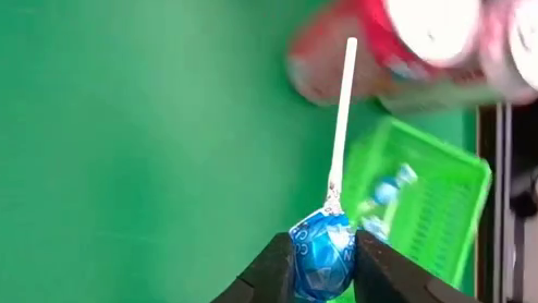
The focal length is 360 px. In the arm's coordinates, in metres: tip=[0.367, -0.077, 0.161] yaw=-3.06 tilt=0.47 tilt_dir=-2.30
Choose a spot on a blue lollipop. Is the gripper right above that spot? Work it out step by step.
Blue lollipop: at (321, 254)
Where the gripper would land: (320, 255)
Error right in the picture ≈ -0.005 m
Error up in the picture ≈ 0.002 m
Picture right, in the arm's axes = (cos(yaw), sin(yaw)) = (cos(-3.06), sin(-3.06)) = (-0.997, -0.082)
Picture up, in the arm's axes = (-sin(yaw), cos(yaw)) = (0.082, -0.997)
Move = error right · picture right + error up · picture up = -0.005 · (-0.997, -0.082) + 0.002 · (0.082, -0.997) = (0.005, -0.002) m
Target = tip + move = (0.367, -0.077) + (0.005, -0.002) = (0.372, -0.079) m
Distance to move = √(0.005² + (-0.002)²) = 0.005 m
Lined up (within 0.02 m)? 0.005 < 0.02, so yes
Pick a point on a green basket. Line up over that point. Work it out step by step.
Green basket: at (417, 218)
Where the gripper would land: (320, 255)
Error right in the picture ≈ 0.178 m
Error up in the picture ≈ -0.012 m (measured in the arm's xy plane; from this camera angle, the point appears above the landing spot)
Picture right, in the arm's axes = (cos(yaw), sin(yaw)) = (cos(-3.06), sin(-3.06)) = (-0.997, -0.082)
Picture up, in the arm's axes = (-sin(yaw), cos(yaw)) = (0.082, -0.997)
Move = error right · picture right + error up · picture up = 0.178 · (-0.997, -0.082) + (-0.012) · (0.082, -0.997) = (-0.178, -0.003) m
Target = tip + move = (0.367, -0.077) + (-0.178, -0.003) = (0.189, -0.080) m
Distance to move = √((-0.178)² + (-0.003)²) = 0.178 m
Lined up before moving (within 0.02 m)? 0.178 ≥ 0.02, so no
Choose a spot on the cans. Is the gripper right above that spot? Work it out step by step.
Cans: at (430, 49)
Where the gripper would land: (320, 255)
Error right in the picture ≈ 0.080 m
Error up in the picture ≈ 0.087 m
Picture right, in the arm's axes = (cos(yaw), sin(yaw)) = (cos(-3.06), sin(-3.06)) = (-0.997, -0.082)
Picture up, in the arm's axes = (-sin(yaw), cos(yaw)) = (0.082, -0.997)
Move = error right · picture right + error up · picture up = 0.080 · (-0.997, -0.082) + 0.087 · (0.082, -0.997) = (-0.073, -0.093) m
Target = tip + move = (0.367, -0.077) + (-0.073, -0.093) = (0.294, -0.170) m
Distance to move = √((-0.073)² + (-0.093)²) = 0.118 m
Lined up (within 0.02 m)? 0.118 ≥ 0.02, so no
